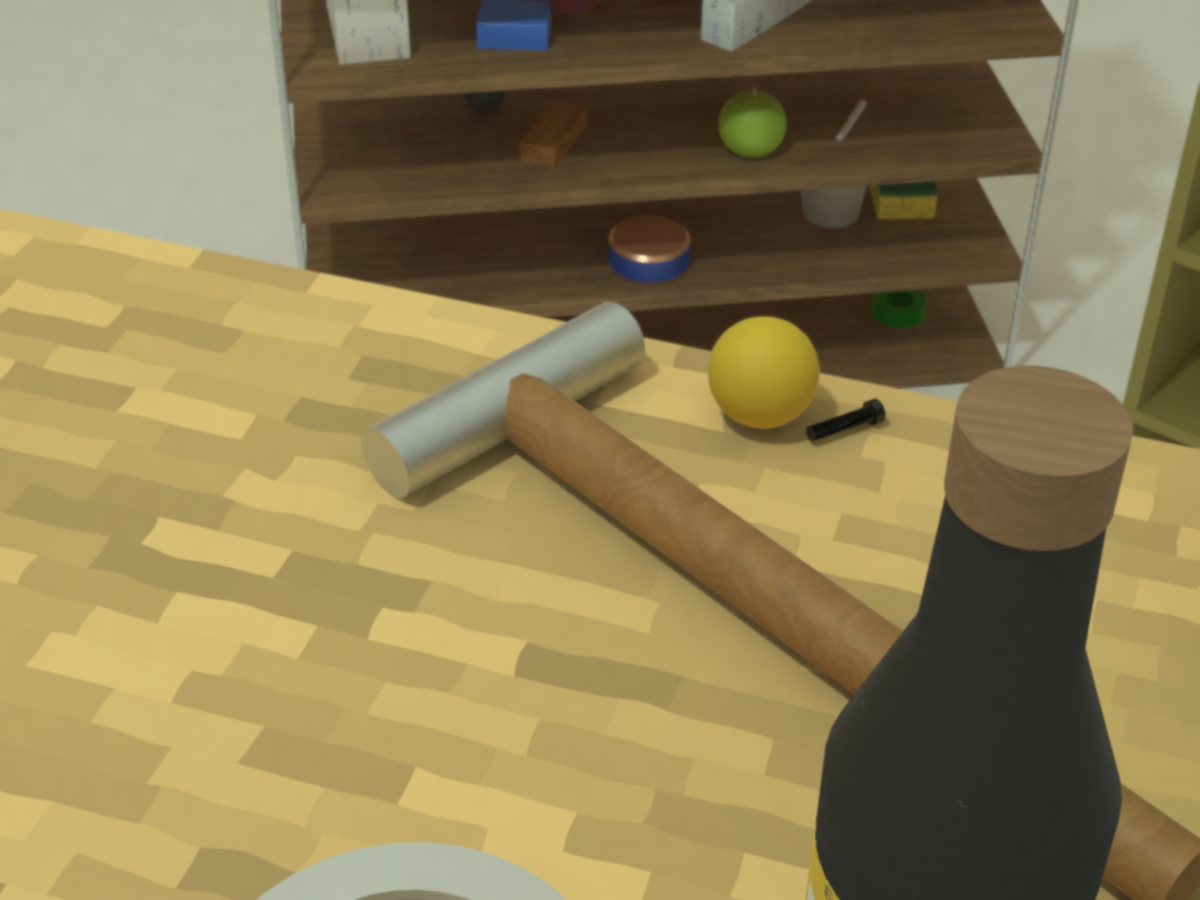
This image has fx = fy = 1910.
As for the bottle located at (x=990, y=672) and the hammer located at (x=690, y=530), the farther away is the hammer.
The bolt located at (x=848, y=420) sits 26.8 inches from the camera.
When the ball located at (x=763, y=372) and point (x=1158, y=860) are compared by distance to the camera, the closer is point (x=1158, y=860).
